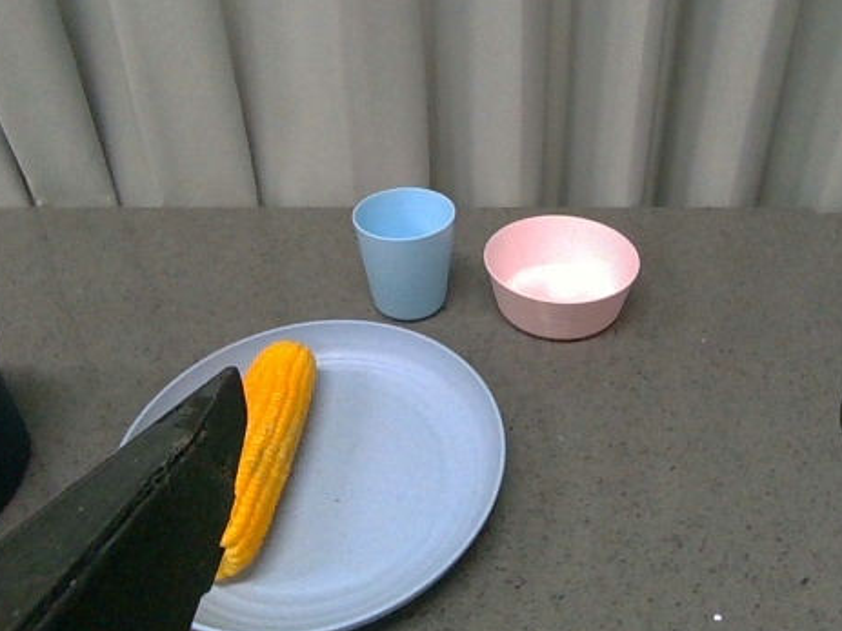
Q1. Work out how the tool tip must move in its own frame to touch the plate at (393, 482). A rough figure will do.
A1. 2 inches left / 11 inches down / 8 inches forward

